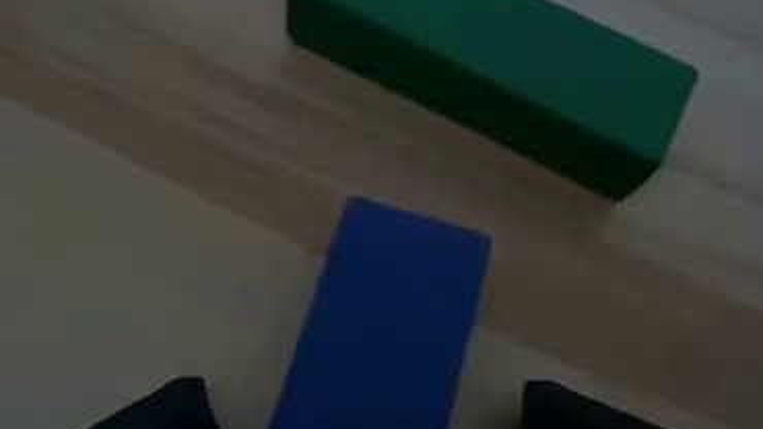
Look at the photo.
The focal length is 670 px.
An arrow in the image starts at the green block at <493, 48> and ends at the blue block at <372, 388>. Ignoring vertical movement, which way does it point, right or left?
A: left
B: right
A
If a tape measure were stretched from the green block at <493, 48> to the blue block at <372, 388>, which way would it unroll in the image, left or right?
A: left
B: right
A
